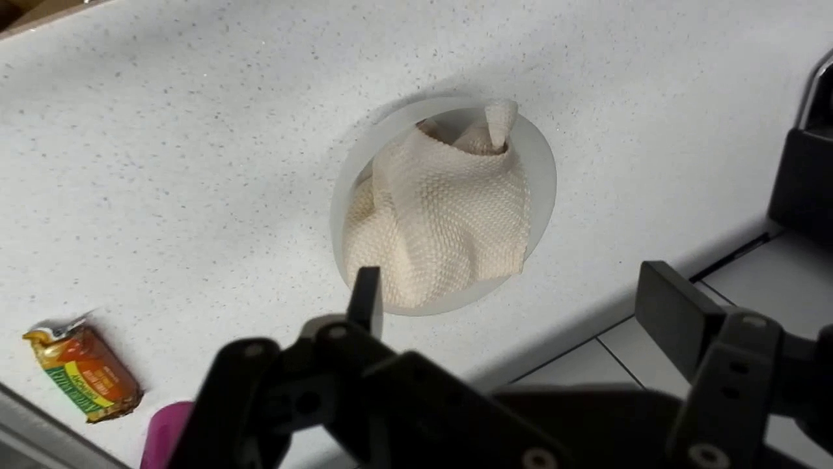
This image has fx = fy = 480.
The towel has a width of 5.9 inches.
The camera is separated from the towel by 13.4 inches.
